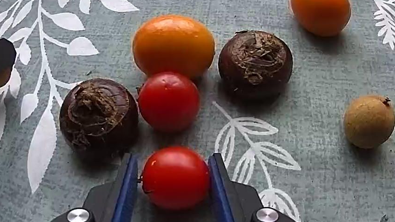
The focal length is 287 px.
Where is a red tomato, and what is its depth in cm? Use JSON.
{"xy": [175, 178], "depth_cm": 10.7}
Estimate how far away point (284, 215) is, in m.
0.076
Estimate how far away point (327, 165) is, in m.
0.117
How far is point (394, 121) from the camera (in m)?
0.105
